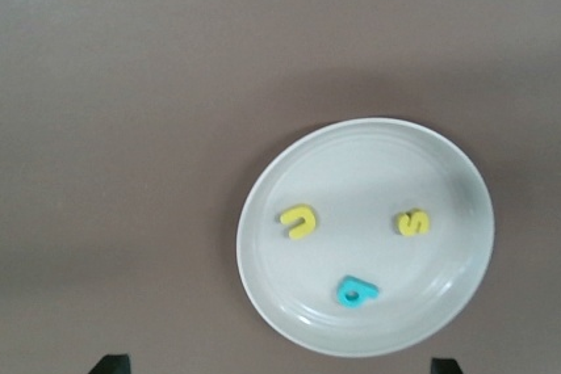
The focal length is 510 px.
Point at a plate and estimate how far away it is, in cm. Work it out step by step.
Pixel: (343, 268)
Endpoints: (237, 237), (493, 237)
Size in the image = 493 - 237 = 256 px
Physical size ≈ 19.8 cm
Distance = focal length · physical size / size in the image = 510 · 19.8 / 256 = 39.4 cm
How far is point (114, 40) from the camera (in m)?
0.347
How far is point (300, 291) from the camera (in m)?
0.416
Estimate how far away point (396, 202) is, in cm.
40.1
